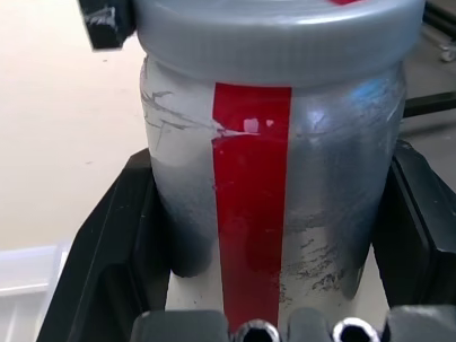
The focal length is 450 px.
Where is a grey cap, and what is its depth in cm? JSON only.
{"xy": [285, 11], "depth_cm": 7.0}
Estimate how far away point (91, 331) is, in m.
0.076
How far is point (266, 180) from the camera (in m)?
0.082
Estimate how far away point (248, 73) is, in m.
0.072
